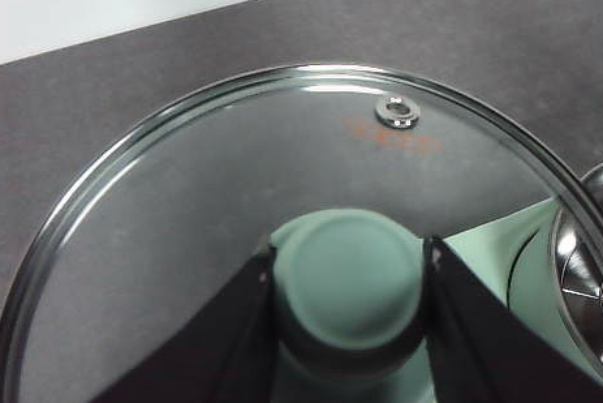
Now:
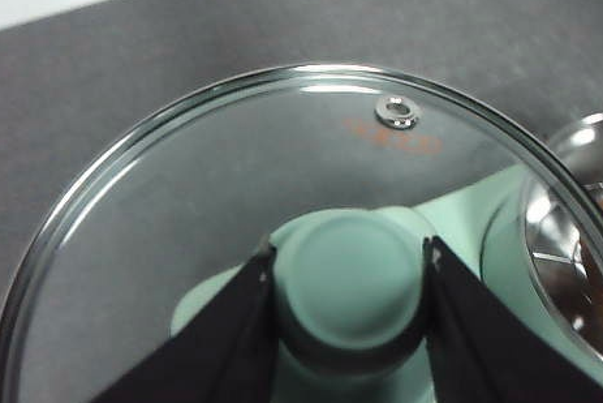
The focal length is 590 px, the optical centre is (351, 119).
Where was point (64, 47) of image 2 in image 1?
[100, 71]
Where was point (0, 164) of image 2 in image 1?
[36, 185]
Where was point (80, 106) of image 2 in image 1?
[114, 129]
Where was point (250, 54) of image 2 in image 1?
hidden
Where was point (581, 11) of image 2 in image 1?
out of view
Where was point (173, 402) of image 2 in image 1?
on the gripper
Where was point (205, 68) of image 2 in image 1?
hidden
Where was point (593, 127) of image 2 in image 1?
out of view
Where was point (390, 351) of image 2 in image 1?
on the gripper
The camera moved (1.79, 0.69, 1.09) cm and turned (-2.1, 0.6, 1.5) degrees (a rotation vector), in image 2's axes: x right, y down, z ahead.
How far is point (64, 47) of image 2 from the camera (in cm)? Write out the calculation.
Same point in image 1: (100, 71)
Lens distortion: small
Corrected for the turn = (100, 71) rotated by (2.1, -0.6, -1.5) degrees = (90, 56)
Parallax in x = 90 - 64 = 26 px
Pixels from centre = 90 - 351 = -261 px
Depth = (focal length * move right - pixels from centre * move ahead) / parallax = (590 * 1.79 - (-261) * 1.09) / 26 = (1056.1 - (-284.49)) / 26 = 1340.59 / 26 = 51.6 cm
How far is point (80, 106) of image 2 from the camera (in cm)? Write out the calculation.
Same point in image 1: (114, 129)
Lens distortion: small
Corrected for the turn = (114, 129) rotated by (2.1, -0.6, -1.5) degrees = (107, 114)
Parallax in x = 107 - 80 = 27 px
Pixels from centre = 107 - 351 = -244 px
Depth = (focal length * move right - pixels from centre * move ahead) / parallax = (590 * 1.79 - (-244) * 1.09) / 27 = (1056.1 - (-265.96)) / 27 = 1322.06 / 27 = 49.0 cm
